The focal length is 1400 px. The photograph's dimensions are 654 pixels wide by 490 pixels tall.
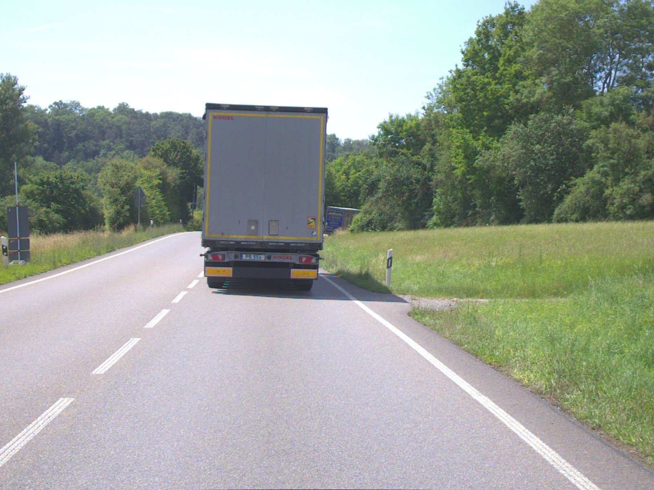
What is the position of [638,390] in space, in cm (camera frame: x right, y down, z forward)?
(278, 130, 1253)

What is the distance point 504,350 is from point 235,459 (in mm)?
8214

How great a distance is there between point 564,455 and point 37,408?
4298 mm

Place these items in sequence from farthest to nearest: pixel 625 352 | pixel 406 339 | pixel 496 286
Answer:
pixel 496 286 > pixel 406 339 > pixel 625 352

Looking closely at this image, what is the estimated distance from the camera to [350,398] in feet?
40.5

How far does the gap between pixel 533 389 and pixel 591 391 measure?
96cm

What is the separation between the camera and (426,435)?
1040cm

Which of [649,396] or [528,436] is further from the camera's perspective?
[649,396]

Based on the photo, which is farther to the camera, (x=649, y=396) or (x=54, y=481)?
(x=649, y=396)

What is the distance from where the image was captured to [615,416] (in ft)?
36.7

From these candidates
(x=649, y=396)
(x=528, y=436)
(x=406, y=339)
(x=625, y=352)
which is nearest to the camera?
(x=528, y=436)

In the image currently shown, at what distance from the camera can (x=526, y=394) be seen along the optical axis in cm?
1303

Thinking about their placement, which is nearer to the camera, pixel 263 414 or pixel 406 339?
pixel 263 414

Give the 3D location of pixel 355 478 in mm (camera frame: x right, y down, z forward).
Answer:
(175, 1408, 8489)

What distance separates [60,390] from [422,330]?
9.07 meters

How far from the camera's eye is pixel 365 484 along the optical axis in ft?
27.3

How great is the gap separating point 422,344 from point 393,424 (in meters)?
7.56

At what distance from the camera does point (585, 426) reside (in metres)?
11.1

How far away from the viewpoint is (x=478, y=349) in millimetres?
17519

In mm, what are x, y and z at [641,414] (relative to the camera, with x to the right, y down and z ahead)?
(2543, 1359, 11354)

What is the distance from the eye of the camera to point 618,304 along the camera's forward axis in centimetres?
2303

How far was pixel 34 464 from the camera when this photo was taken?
8706 millimetres

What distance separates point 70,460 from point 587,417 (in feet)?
14.9
